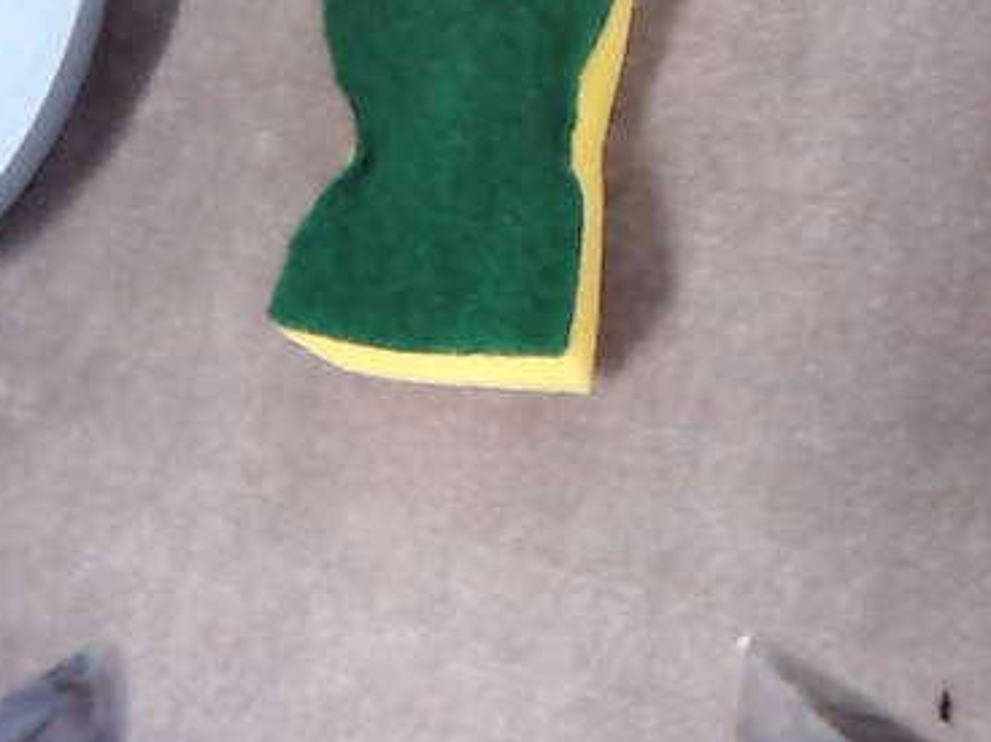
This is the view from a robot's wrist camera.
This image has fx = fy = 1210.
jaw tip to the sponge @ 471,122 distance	5 inches
